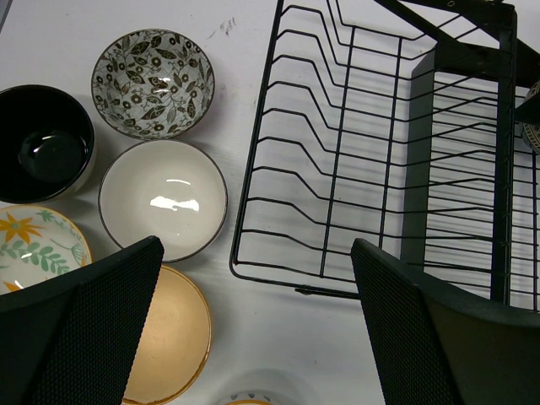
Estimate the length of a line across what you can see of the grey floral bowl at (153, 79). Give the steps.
Real span ≈ 11.8 cm
Opposite edges: (92, 84), (214, 84)
Span in pixels = 214 − 92 = 122 px
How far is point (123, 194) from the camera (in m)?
0.317
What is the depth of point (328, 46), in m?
0.410
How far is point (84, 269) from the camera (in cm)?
10.2
